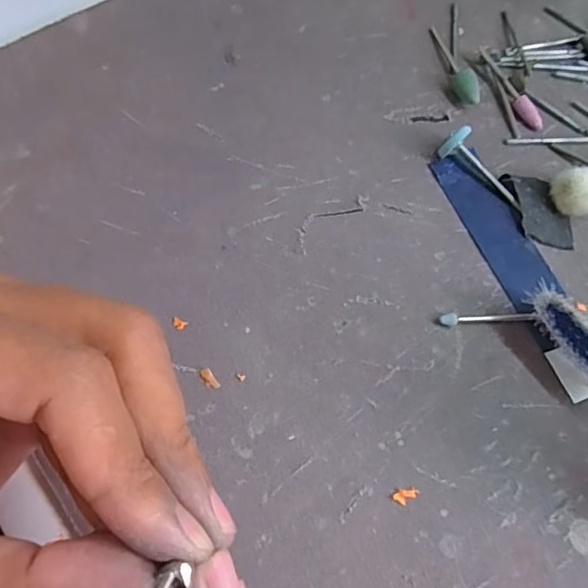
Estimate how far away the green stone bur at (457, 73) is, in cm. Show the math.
Opposite edges: (433, 26), (463, 104)
Actual span ~ 3.6 cm
Apparent span = sqrt((463 - 433)**2 + (104 - 26)**2) = 84 px
Focal length ~ 540 px
Distance = focal length * actual span / apparent span = 540 * 3.6 / 84 = 23.1 cm
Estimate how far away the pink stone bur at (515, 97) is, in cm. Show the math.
Opposite edges: (479, 52), (543, 127)
Actual span ~ 4.2 cm
Apparent span = sqrt((543 - 479)**2 + (127 - 52)**2) = 99 px
Distance = focal length * actual span / apparent span = 540 * 4.2 / 99 = 22.9 cm
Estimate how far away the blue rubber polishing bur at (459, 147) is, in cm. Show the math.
Opposite edges: (436, 153), (521, 209)
Actual span ~ 4.0 cm
Apparent span = sqrt((521 - 436)**2 + (209 - 153)**2) = 102 px
Distance = focal length * actual span / apparent span = 540 * 4.0 / 102 = 21.2 cm
